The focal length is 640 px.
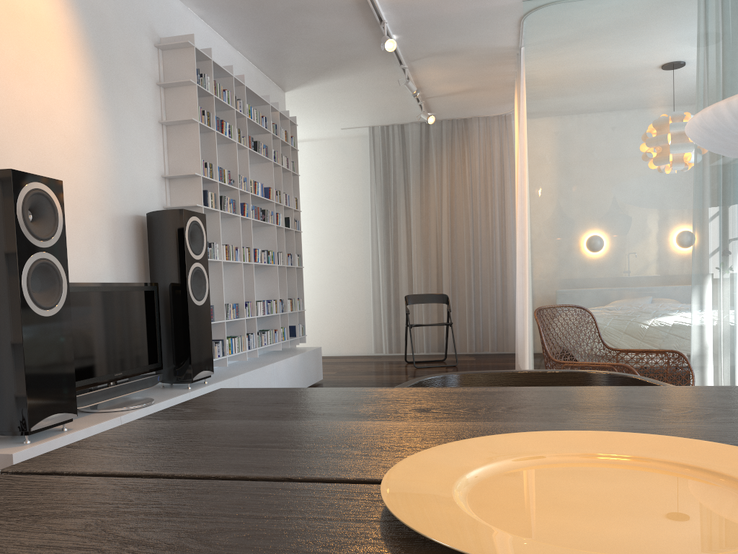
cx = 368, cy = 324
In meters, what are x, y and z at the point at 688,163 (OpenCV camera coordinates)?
(2.12, -1.07, 4.23)

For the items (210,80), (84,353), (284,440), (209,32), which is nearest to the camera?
(284,440)

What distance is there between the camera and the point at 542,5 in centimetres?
436

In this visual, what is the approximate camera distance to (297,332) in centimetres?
572

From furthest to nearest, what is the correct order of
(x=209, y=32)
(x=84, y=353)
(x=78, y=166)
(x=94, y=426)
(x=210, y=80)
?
(x=209, y=32) > (x=210, y=80) > (x=78, y=166) > (x=84, y=353) > (x=94, y=426)

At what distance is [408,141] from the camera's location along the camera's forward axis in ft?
24.8

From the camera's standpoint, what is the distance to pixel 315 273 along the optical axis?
8233mm

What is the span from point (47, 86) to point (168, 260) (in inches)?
40.1

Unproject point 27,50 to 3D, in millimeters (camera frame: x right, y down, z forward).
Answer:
(-1512, -1216, 2823)

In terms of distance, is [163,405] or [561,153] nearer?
[163,405]

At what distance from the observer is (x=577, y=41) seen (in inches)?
170

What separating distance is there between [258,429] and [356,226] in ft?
24.3

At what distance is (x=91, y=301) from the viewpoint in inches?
115

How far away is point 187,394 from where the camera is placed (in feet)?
11.3

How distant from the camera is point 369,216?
804 cm

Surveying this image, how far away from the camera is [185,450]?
721 mm

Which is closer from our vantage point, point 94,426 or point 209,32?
point 94,426

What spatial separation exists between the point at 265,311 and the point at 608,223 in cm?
260

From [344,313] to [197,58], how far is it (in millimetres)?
4455

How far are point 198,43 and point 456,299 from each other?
4155 millimetres

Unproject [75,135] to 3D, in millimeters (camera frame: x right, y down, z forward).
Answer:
(-1440, -929, 3125)

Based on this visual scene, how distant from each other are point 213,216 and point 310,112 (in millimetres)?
3217
